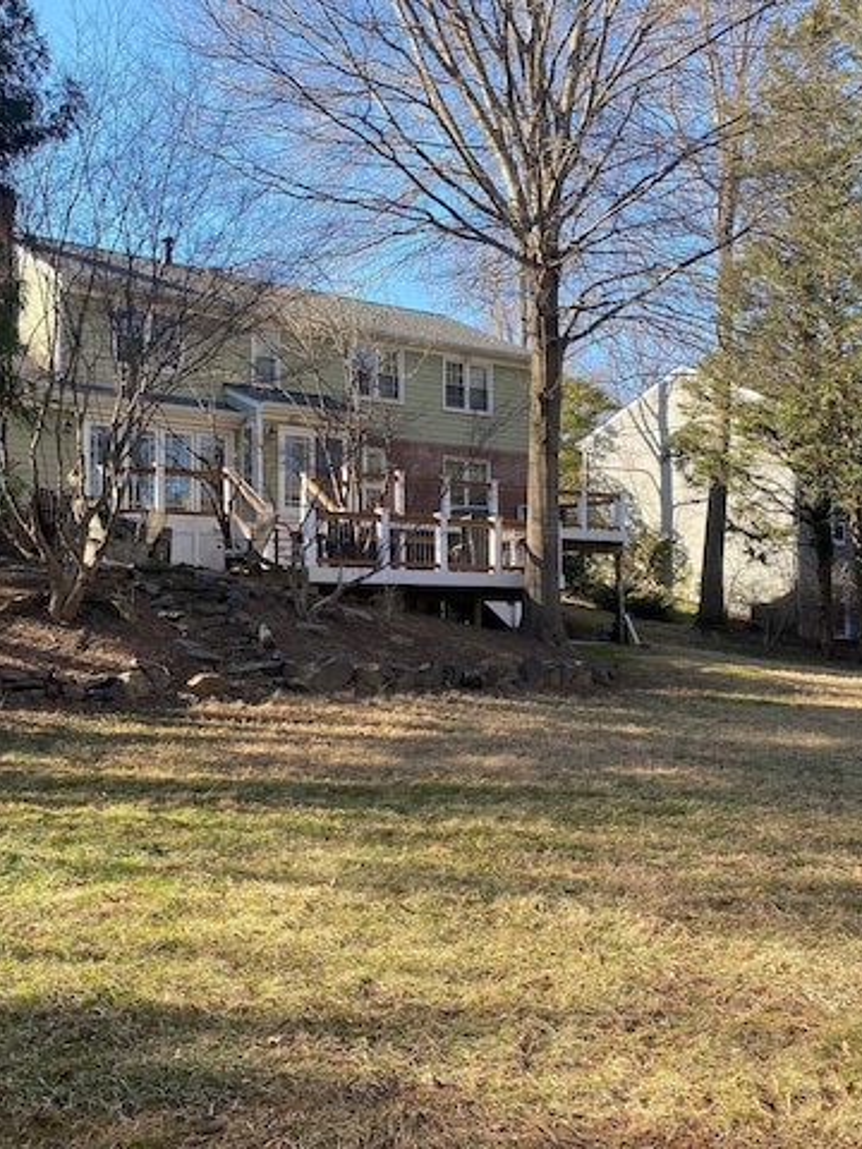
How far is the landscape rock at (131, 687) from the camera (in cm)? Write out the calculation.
Opposite edges: (112, 688), (155, 688)
Actual size ≈ 34.6 cm
Size in the image = 155 - 112 = 43 px
Focal length ≈ 1010 px
Depth = focal length × actual size / size in the image = 1010 × 34.6 / 43 = 812.7 cm
